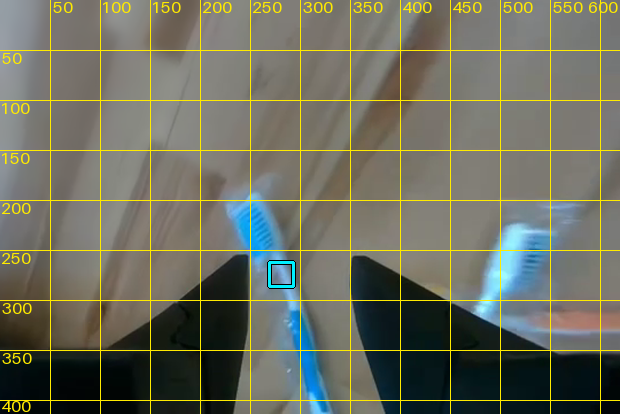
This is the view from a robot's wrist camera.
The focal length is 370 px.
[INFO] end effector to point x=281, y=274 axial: 82 millimeters
